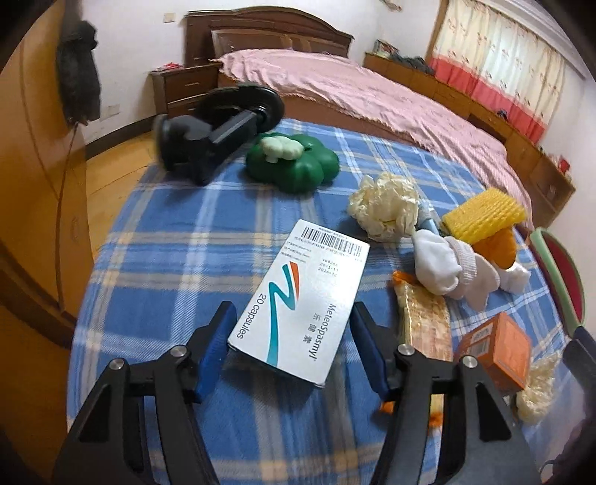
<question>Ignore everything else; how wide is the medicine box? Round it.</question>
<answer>5 centimetres</answer>
